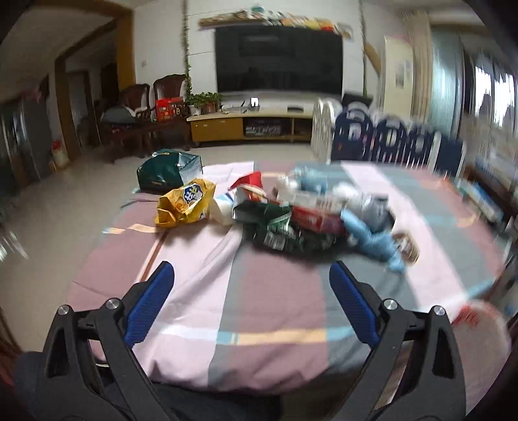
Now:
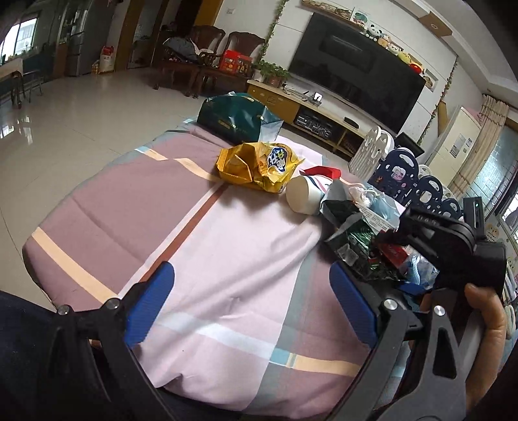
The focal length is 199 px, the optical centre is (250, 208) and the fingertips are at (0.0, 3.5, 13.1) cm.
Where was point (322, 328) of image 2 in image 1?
[258, 307]
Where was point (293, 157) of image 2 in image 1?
[207, 185]
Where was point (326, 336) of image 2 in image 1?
[262, 313]
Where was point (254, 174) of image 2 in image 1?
[177, 214]
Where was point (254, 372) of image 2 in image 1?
[206, 352]
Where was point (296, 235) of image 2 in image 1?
[221, 244]
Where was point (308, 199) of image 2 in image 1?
[221, 213]
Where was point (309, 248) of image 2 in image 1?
[231, 249]
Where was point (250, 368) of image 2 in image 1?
[202, 350]
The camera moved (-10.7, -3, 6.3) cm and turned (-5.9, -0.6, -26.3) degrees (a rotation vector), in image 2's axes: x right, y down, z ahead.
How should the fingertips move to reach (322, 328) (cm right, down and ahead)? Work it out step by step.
Match in image 1: (258, 307)
Lens distortion: too large to triangulate
Depth ≈ 16.3 cm
Right of the camera ≈ 7.2 cm
Down from the camera ≈ 12.0 cm
Offset = (right, down, depth) - fingertips = (7.2, 12.0, 16.3) - (0.0, 3.5, 13.1) = (7.2, 8.5, 3.2) cm
Between the fingers? no
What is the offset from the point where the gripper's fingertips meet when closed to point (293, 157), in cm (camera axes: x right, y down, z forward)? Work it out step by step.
Match in image 1: (207, 185)
Lens distortion: small
Corrected for the turn = (207, 185) rotated by (5.9, 0.6, 26.3) degrees = (228, 148)
Shift in x = 228 - 293 = -65 px
Pixels from centre = 228 - 250 = -22 px
Depth = (focal length × move right - pixels from centre × move ahead) / shift = (199 × (-10.7) - (-22) × 6.3) / (-65) = (-2129.3 - (-138.6)) / (-65) = -1990.7 / (-65) = 30.6 cm
Right of the camera ≈ 6.9 cm
Down from the camera ≈ -8.0 cm
Offset = (right, down, depth) - fingertips = (6.9, -8.0, 30.6) - (0.0, 3.5, 13.1) = (6.9, -11.5, 17.5) cm
Between the fingers? no
